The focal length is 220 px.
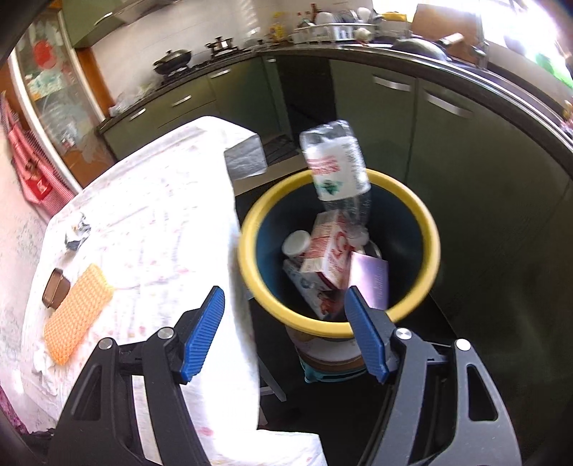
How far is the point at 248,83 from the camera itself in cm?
126.9

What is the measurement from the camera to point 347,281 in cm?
25.9

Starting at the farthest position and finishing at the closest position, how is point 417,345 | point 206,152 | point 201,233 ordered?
point 206,152, point 201,233, point 417,345

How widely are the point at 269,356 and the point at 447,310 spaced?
0.680 metres

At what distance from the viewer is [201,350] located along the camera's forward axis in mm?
74

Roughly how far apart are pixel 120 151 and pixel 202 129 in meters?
1.410

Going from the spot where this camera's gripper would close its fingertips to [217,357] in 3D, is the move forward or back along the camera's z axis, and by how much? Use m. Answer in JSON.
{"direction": "forward", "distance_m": 0.020}

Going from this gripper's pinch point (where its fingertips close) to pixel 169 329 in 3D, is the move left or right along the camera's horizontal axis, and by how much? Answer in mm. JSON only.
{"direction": "left", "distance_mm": 45}

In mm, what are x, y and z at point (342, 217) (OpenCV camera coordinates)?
(84, -25, 308)

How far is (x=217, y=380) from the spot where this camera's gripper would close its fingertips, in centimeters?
8.9

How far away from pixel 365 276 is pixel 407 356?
20.5 cm

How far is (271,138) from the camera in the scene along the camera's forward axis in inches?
65.36

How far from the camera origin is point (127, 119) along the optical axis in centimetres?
109.0

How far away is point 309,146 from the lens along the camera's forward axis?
9.72 inches

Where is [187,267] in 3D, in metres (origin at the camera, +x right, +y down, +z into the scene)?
(-0.090, 0.030, 0.191)

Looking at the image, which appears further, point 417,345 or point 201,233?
point 201,233

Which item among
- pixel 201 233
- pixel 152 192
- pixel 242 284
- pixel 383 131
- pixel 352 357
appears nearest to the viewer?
pixel 201 233

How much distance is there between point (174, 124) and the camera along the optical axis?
4.213ft

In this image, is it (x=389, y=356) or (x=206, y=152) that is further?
(x=206, y=152)

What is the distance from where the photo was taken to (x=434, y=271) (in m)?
0.179

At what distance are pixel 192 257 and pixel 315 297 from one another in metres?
0.188

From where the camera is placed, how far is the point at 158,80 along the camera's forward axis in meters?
1.300

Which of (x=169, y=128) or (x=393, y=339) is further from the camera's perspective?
(x=169, y=128)

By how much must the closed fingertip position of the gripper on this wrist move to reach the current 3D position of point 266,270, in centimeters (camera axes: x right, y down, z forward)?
(-2.5, 1.0, 16.2)

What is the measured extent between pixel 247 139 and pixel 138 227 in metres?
0.361

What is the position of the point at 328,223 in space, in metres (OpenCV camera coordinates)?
(0.065, -0.017, 0.318)

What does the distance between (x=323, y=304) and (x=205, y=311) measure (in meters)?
0.248
